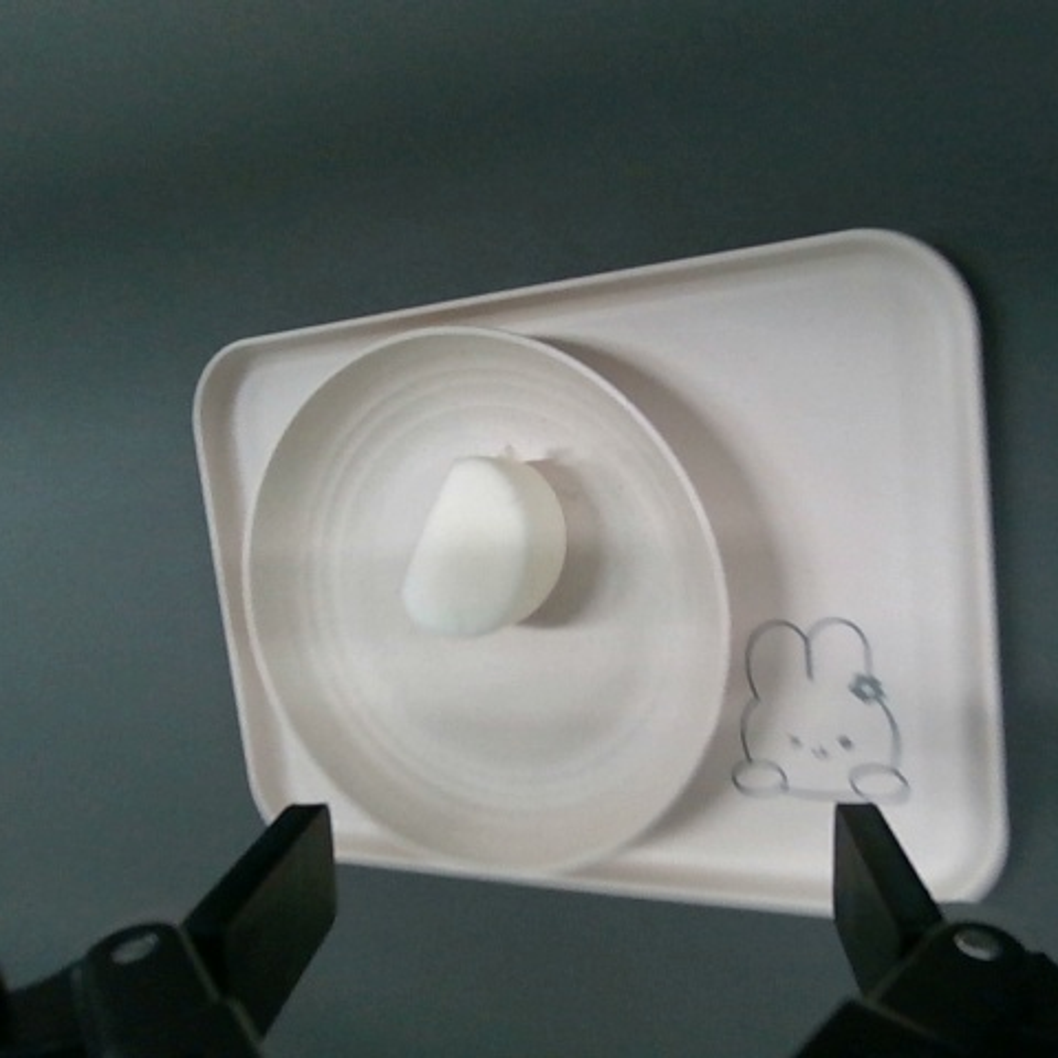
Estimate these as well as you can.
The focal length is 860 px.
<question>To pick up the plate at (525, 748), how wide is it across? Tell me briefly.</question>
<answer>Roughly 20.0 cm.</answer>
